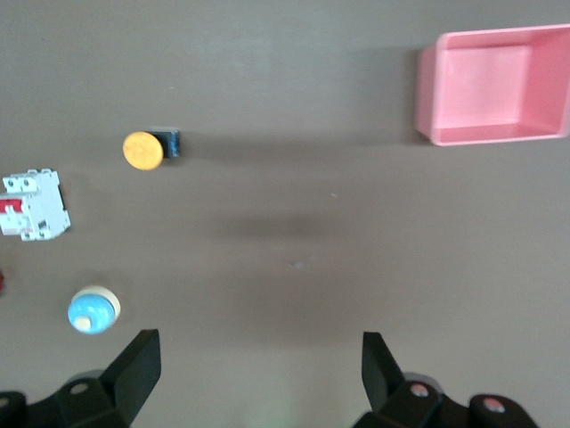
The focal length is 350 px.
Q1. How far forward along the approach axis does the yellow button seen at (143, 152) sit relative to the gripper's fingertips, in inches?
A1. 8 inches

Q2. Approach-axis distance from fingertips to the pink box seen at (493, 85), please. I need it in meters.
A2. 0.27 meters

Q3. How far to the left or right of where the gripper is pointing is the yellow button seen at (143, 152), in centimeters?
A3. 14 centimeters to the left

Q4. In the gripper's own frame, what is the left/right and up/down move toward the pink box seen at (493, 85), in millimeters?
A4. 265 millimeters to the right / 188 millimeters up

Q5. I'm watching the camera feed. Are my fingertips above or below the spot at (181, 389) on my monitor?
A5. above

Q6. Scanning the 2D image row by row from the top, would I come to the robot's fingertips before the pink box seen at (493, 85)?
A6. no

